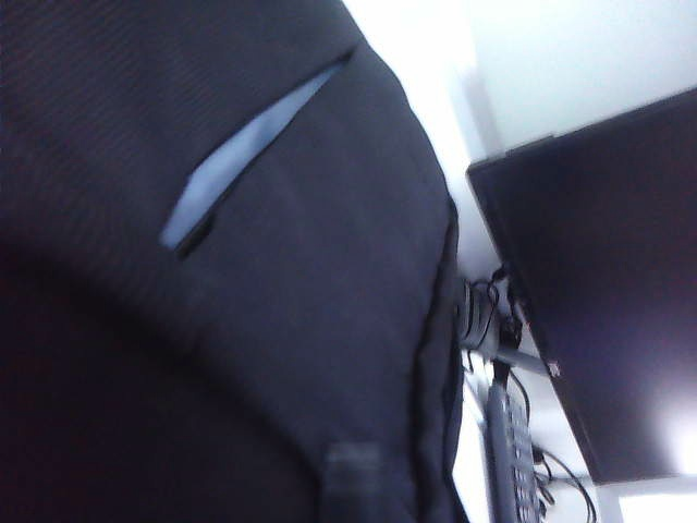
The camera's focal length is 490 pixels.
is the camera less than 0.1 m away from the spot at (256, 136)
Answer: no
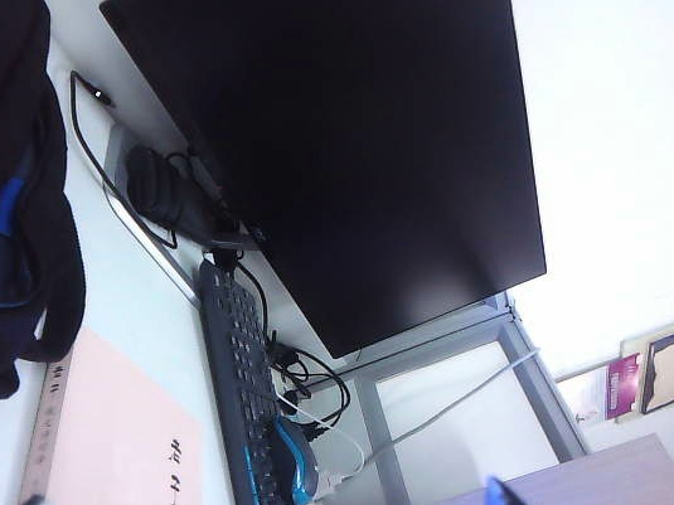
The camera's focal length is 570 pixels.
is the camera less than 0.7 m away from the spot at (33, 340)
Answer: yes
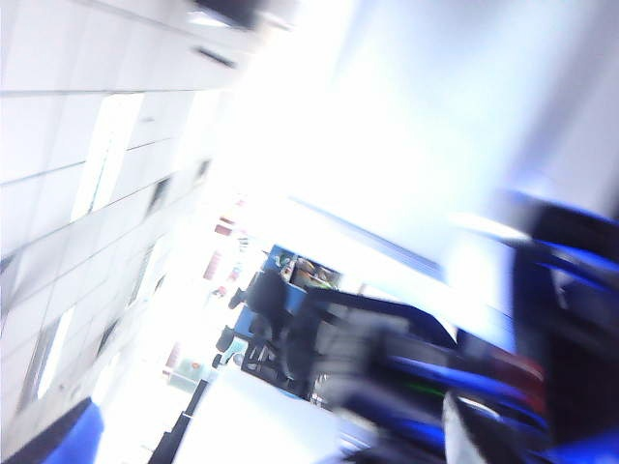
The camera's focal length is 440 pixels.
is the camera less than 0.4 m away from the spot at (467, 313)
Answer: no
